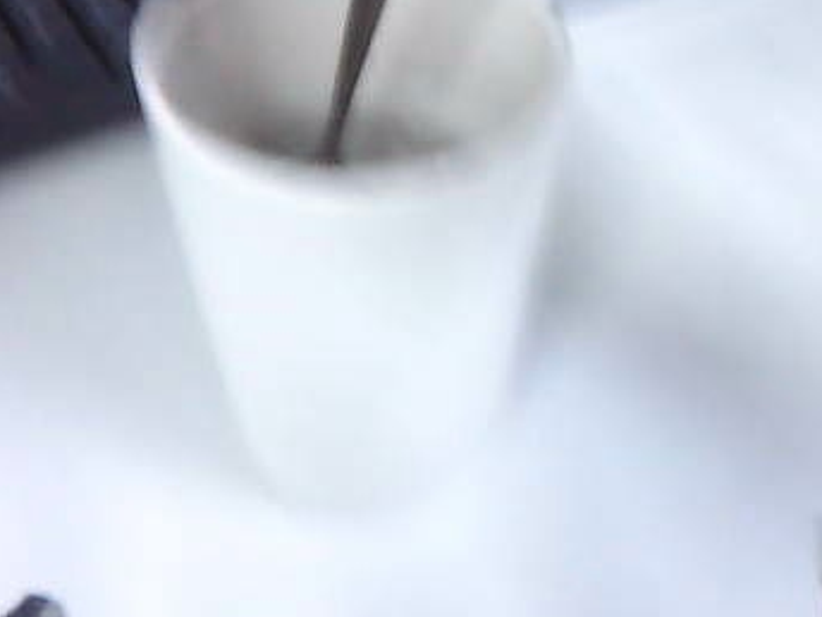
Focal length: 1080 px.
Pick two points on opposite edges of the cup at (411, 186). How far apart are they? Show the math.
Real size ~ 7.5 cm
Endpoints: (184, 251), (559, 145)
Size in the image = sqrt((559 - 184)**2 + (251 - 145)**2) = 390 px
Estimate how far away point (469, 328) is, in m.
0.225
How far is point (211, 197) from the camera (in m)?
0.189
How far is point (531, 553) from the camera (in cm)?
26.8
